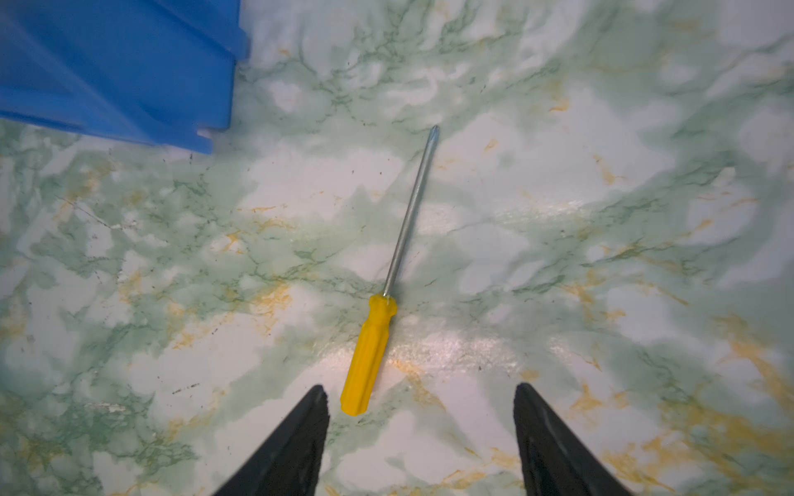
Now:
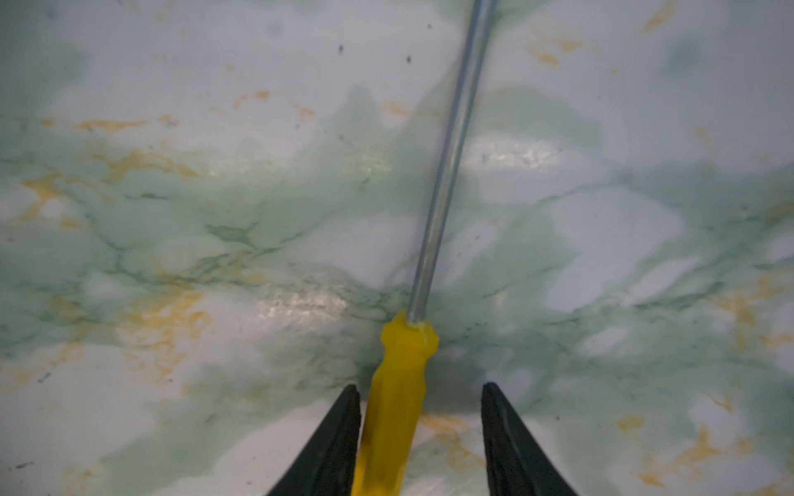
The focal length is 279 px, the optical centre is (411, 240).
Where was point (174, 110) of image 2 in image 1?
[286, 201]
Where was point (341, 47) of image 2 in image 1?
[353, 170]
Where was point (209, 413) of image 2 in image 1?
[285, 355]
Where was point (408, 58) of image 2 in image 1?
[380, 173]
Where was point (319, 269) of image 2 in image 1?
[342, 271]
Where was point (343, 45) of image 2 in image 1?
[354, 169]
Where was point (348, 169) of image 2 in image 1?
[356, 222]
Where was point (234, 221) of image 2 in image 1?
[305, 248]
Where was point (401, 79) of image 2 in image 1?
[378, 181]
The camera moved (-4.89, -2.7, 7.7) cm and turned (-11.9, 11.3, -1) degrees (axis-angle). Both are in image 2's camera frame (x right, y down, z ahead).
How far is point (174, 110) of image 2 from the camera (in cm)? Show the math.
Match in image 1: (286, 201)
Lens distortion: small
Corrected for the turn = (286, 201) rotated by (11.9, -11.3, 1) degrees = (204, 127)
Parallax in x = 204 - 174 = 30 px
Pixels from centre = 204 - 411 = -207 px
Depth = (focal length × move right - pixels from centre × move ahead) / parallax = (279 × (-4.89) - (-207) × 7.7) / 30 = (-1364.31 - (-1593.9)) / 30 = 229.59 / 30 = 7.7 cm
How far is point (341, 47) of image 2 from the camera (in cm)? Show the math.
Match in image 1: (353, 170)
Lens distortion: small, but non-square pixels can throw off triangulation
Estimated depth ≈ 7.3 cm
